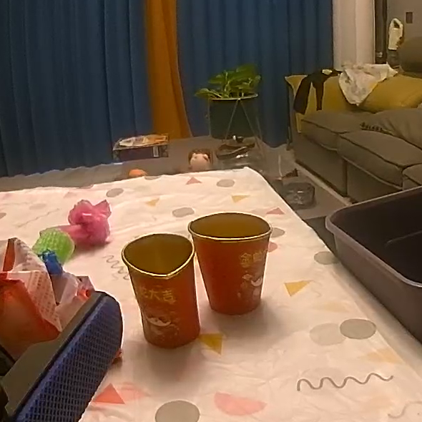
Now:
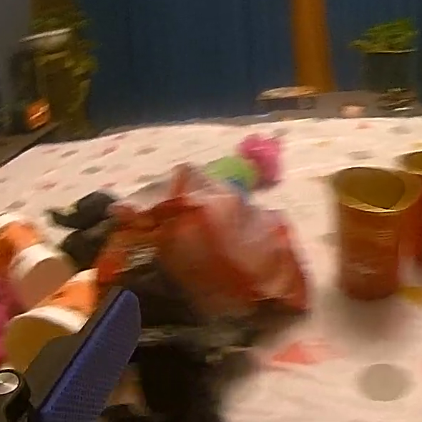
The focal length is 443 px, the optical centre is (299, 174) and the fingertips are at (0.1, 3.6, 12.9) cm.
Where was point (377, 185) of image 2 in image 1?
[168, 251]
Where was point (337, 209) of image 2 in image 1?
[133, 273]
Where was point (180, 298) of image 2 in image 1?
[6, 355]
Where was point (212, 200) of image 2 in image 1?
[27, 274]
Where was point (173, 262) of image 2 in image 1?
[4, 325]
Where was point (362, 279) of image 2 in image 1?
[159, 331]
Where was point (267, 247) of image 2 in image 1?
[73, 310]
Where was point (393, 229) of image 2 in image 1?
[173, 290]
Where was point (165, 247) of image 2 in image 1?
out of view
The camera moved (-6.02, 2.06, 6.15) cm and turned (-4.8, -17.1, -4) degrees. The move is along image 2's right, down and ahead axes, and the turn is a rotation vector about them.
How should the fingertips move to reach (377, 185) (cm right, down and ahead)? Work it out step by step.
In image 1: (168, 251)
Lens distortion: too large to triangulate
Depth ≈ 33.4 cm
Right of the camera = (x - centre x) · depth / focal length = (377 - 299) · 33.4 / 443 = 5.9 cm
Down from the camera = (y - centre y) · depth / focal length = (185 - 174) · 33.4 / 443 = 0.8 cm
From the fingertips = (right, down, depth) - fingertips = (5.9, 0.8, 33.4) - (0.1, 3.6, 12.9) = (5.8, -2.8, 20.5) cm
Between the fingers? no
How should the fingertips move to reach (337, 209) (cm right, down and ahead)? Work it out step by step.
In image 1: (133, 273)
Lens distortion: too large to triangulate
Depth ≈ 30.2 cm
Right of the camera = (x - centre x) · depth / focal length = (337 - 299) · 30.2 / 443 = 2.6 cm
Down from the camera = (y - centre y) · depth / focal length = (209 - 174) · 30.2 / 443 = 2.4 cm
From the fingertips = (right, down, depth) - fingertips = (2.6, 2.4, 30.2) - (0.1, 3.6, 12.9) = (2.5, -1.2, 17.3) cm
Between the fingers? no
